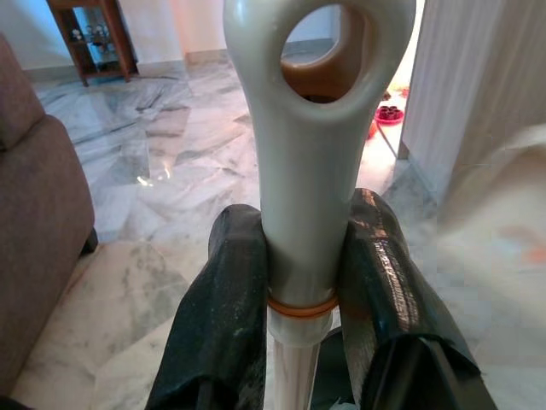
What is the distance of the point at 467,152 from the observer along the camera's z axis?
3.114 feet

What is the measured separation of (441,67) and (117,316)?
1.15m

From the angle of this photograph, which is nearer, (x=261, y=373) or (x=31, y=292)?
(x=261, y=373)

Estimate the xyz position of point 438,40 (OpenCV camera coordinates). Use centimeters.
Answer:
(47.1, -47.6, 101.1)

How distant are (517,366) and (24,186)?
1.21 m

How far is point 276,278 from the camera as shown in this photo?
86 millimetres

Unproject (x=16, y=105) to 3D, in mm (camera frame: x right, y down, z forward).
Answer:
(-611, -232, 819)

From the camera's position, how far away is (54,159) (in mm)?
891

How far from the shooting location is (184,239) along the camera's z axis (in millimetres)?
1160

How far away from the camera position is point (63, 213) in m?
0.92

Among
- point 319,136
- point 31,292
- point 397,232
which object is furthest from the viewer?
point 31,292

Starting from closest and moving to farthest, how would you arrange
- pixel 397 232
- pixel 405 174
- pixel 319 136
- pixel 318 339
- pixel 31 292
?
pixel 319 136 < pixel 397 232 < pixel 318 339 < pixel 31 292 < pixel 405 174

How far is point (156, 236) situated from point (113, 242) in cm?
14.5

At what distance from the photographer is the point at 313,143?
0.06 m

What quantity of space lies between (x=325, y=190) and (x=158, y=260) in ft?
3.64

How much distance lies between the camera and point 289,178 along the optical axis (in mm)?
67

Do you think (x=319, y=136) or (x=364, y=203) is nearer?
(x=319, y=136)

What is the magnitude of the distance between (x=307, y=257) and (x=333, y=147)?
2.8 centimetres

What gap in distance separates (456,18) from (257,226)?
1067mm

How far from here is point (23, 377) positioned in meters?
0.85

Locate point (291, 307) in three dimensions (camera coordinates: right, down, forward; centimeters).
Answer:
(0.4, 2.7, 9.1)

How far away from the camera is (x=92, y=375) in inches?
32.95
